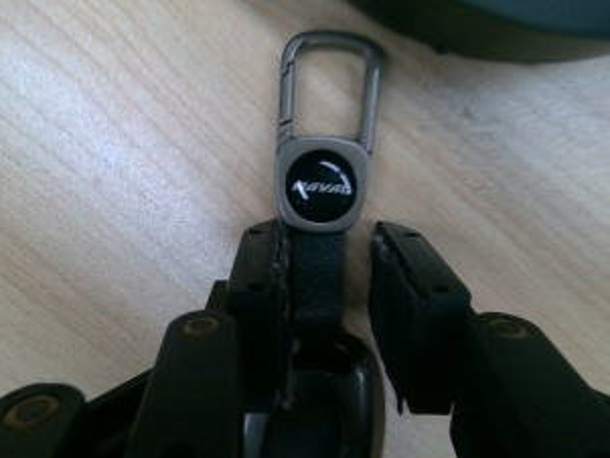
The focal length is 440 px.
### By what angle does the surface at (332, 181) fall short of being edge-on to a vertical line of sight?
89 deg

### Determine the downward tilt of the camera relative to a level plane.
77 deg

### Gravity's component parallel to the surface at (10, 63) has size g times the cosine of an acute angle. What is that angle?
90 deg

